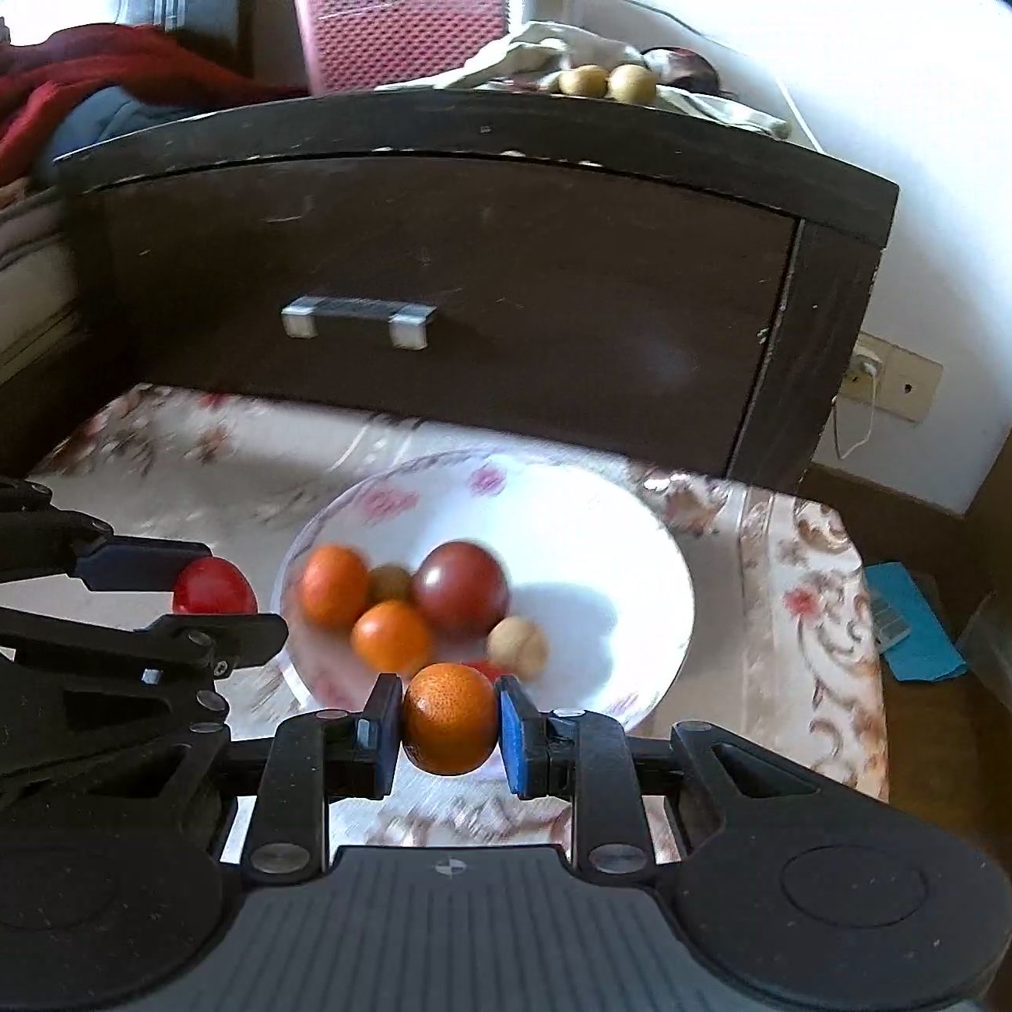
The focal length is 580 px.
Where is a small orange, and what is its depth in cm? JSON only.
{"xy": [335, 574], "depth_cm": 24.0}
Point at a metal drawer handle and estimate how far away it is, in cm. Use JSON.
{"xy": [405, 318], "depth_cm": 30.3}
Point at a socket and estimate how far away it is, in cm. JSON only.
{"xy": [907, 377], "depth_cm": 54.1}
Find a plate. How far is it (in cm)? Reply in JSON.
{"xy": [595, 567], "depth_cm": 28.0}
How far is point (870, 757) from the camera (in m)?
0.205
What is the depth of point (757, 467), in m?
0.303
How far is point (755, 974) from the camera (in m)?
0.035
